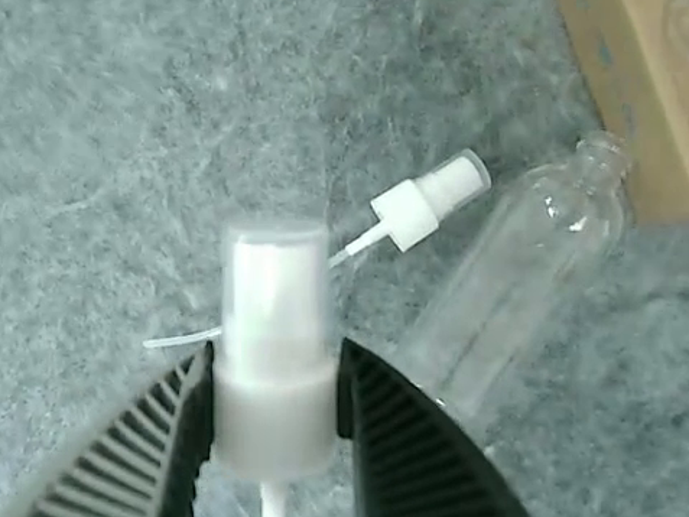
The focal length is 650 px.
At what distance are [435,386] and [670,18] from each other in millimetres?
157

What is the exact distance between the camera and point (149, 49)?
266 mm

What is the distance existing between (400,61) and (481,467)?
191 millimetres

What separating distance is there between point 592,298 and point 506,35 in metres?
0.10

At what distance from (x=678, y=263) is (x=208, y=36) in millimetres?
197

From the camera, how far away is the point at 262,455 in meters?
0.12

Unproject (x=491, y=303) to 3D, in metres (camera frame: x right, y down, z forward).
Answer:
(0.055, 0.017, 0.249)

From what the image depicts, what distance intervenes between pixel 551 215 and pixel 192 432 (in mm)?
180

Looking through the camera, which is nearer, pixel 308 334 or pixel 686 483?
pixel 308 334

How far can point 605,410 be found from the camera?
0.800 ft

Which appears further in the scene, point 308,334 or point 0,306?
point 0,306

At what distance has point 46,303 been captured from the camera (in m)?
0.27

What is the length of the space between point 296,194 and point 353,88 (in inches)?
1.80

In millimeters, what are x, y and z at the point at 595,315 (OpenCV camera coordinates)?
(92, 21, 245)

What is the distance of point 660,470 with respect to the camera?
24.1 centimetres

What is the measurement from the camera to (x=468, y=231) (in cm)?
25.1

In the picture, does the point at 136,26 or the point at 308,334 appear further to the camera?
the point at 136,26

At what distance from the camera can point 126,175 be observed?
0.27 metres

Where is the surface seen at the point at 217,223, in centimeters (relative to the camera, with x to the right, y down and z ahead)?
(-5.1, -1.4, 26.1)

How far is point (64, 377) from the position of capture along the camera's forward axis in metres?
0.26

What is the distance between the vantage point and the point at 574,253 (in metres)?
0.25
